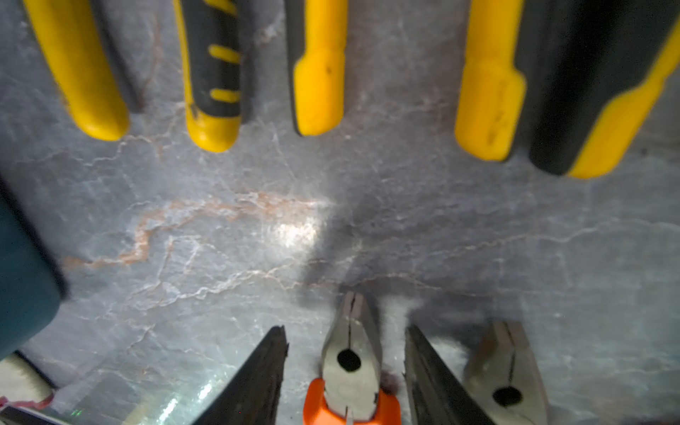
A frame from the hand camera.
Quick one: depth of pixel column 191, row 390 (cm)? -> ~16.4 centimeters
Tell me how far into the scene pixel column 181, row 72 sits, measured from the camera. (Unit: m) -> ~0.076 meters
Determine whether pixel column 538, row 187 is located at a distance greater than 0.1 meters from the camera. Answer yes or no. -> no
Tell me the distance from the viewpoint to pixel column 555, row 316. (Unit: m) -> ~0.080 meters
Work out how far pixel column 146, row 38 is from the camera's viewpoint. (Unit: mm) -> ~74 millimeters
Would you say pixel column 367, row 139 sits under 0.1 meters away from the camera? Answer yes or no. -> yes
